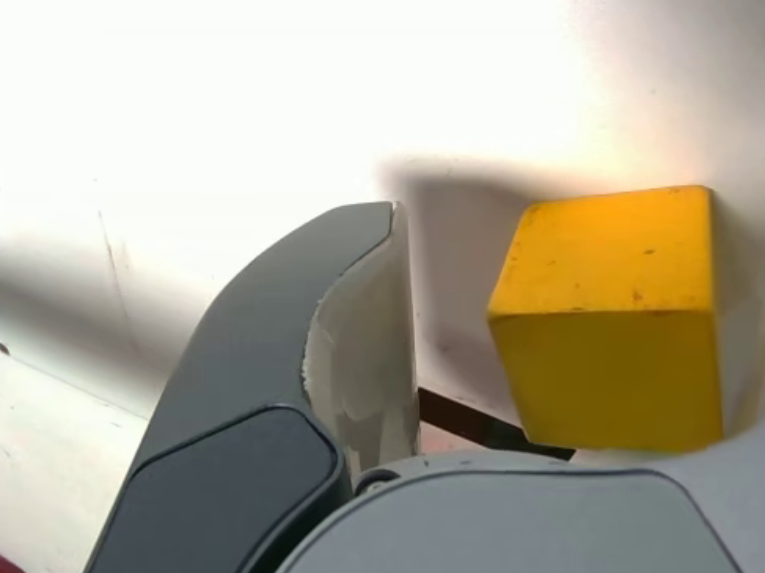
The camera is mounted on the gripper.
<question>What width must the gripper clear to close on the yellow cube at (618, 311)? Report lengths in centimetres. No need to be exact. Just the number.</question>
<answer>4</answer>
